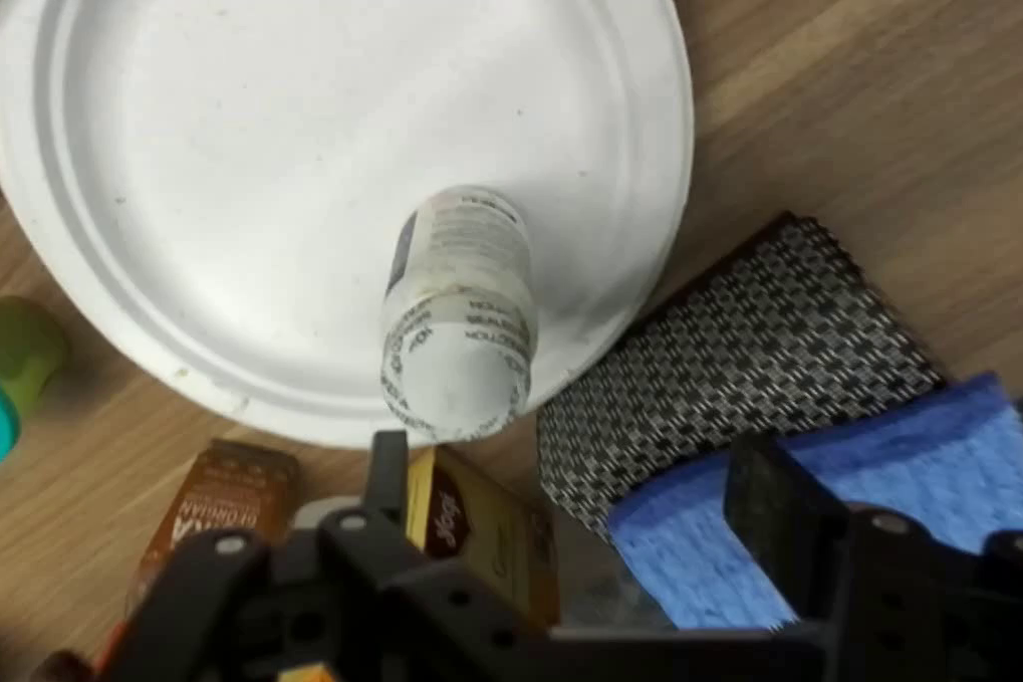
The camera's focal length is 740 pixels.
1. Would cropping away the left half of this picture keep the part of the white plate at (228,137) in view?
No.
2. Which way should a virtual pan shift the view, left or right, so that the white plate at (228,137) drifts toward the edge?
Right.
